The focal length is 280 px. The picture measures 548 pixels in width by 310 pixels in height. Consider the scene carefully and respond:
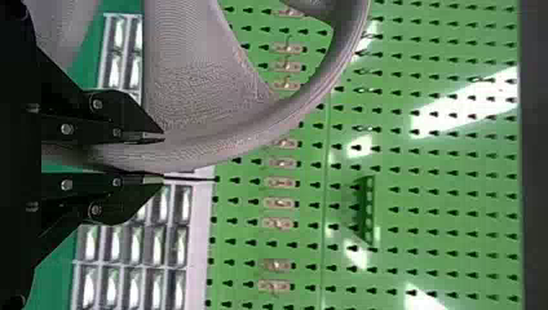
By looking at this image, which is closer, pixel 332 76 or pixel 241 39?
pixel 332 76

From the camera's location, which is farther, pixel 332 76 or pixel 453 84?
pixel 453 84

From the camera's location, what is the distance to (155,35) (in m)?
0.143

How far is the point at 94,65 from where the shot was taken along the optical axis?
0.556 metres

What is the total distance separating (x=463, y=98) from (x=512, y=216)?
0.325m

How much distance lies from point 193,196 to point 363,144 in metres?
0.432

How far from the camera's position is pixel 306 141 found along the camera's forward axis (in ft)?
2.316

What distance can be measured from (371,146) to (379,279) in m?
0.328

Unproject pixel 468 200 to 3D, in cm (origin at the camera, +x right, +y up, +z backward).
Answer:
(48.5, -10.9, -69.5)

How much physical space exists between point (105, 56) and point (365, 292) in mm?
786

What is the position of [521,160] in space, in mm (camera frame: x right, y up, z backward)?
(692, -9, -776)

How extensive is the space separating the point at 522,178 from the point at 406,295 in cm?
47.5

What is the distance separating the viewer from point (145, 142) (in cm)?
13.3

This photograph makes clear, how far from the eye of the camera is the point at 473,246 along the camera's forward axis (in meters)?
0.685

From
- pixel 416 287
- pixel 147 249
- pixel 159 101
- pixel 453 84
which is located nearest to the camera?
pixel 159 101

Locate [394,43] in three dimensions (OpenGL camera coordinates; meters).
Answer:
(0.315, 0.302, -0.731)

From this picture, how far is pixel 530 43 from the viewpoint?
2.628ft

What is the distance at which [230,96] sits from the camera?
6.32 inches

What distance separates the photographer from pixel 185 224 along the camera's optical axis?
0.528m

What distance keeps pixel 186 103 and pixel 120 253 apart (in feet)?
1.614

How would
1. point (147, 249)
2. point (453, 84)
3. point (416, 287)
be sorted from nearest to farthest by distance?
1. point (147, 249)
2. point (416, 287)
3. point (453, 84)

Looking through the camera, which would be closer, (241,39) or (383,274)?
(383,274)

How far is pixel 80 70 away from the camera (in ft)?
1.708
